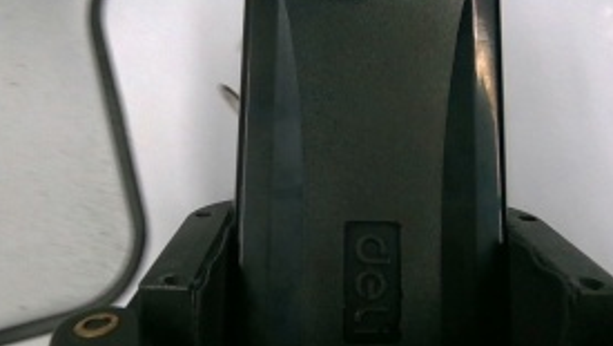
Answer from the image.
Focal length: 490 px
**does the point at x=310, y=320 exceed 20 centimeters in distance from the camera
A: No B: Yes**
A

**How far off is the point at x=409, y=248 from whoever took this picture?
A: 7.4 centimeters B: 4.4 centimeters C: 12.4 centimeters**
A

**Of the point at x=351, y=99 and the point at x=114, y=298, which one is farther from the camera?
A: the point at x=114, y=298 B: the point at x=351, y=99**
A

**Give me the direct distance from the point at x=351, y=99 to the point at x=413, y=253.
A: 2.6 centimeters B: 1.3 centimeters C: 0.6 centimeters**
A

